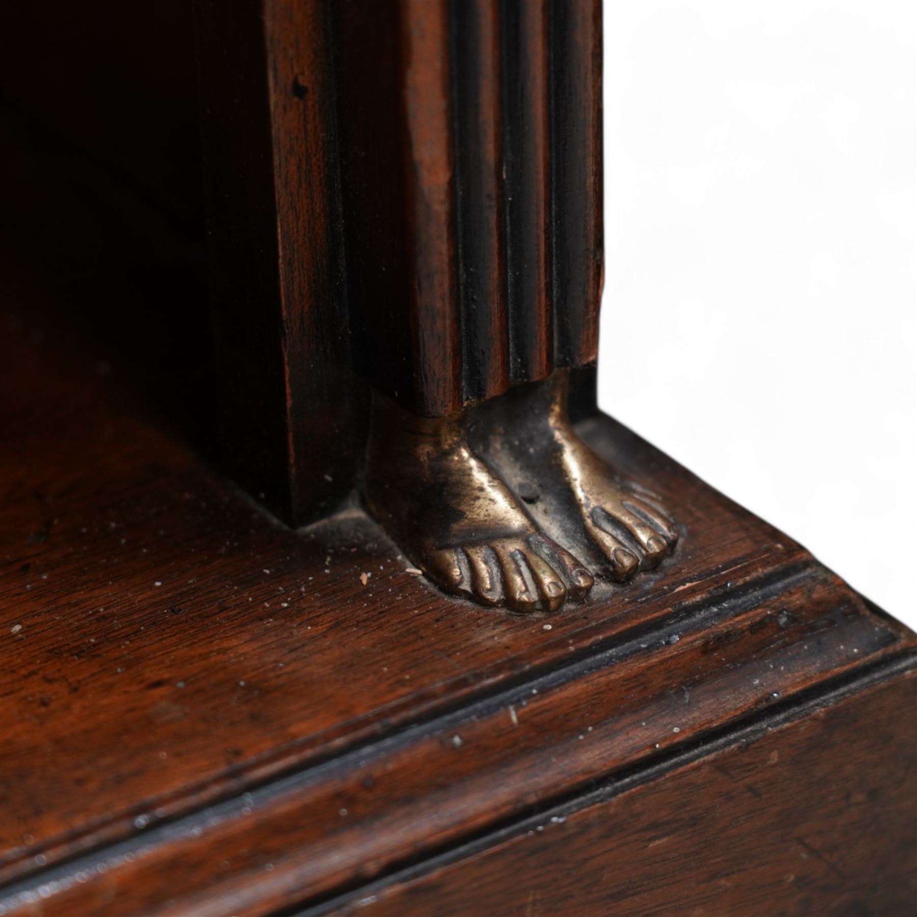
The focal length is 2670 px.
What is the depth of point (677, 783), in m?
0.364
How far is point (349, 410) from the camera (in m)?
0.388
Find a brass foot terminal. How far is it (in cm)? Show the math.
Position in the image: (509, 500)
Opposite edges: (369, 453), (666, 552)
Span in the image = sqrt((666 - 369)^2 + (552 - 453)^2) = 313 px
True span ≈ 4.5 cm
Depth = focal length * true span / span in the image = 2670 * 4.5 / 313 = 38.4 cm
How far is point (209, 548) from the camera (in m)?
0.387
